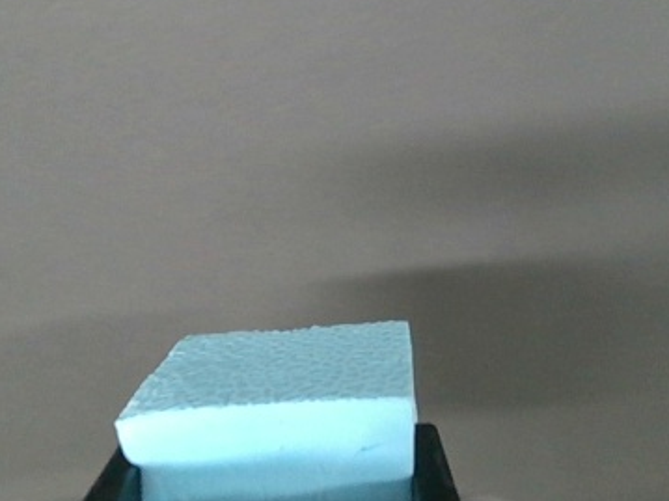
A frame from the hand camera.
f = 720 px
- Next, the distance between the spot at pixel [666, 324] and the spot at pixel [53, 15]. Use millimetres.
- around 287 millimetres
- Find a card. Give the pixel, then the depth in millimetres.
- There isn't a card in this view.
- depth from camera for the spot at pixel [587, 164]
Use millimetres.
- around 294 millimetres
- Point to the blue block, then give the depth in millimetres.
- [273, 399], 134 millimetres
